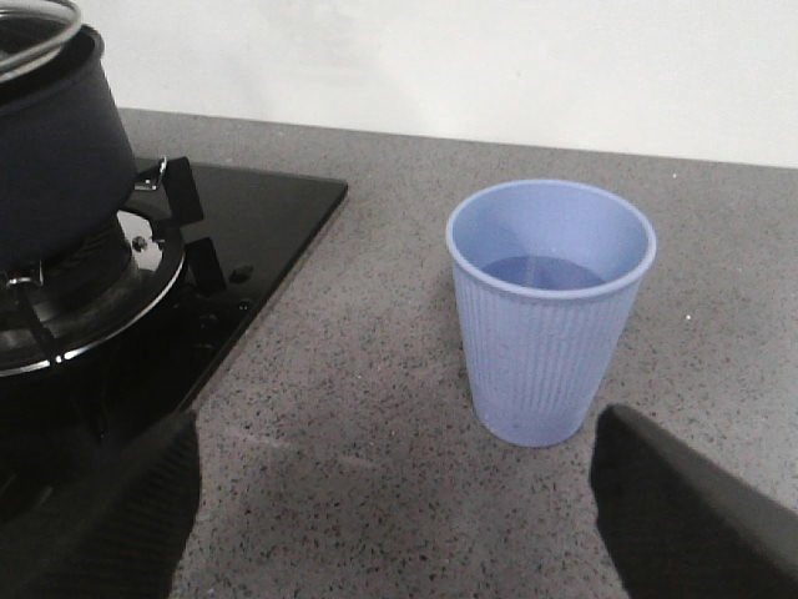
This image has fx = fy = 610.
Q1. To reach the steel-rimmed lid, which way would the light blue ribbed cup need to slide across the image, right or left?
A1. Left

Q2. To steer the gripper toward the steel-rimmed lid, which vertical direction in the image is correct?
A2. Up

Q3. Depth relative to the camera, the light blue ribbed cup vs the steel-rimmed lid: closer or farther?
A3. Closer

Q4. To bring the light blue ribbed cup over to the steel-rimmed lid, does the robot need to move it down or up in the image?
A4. Up

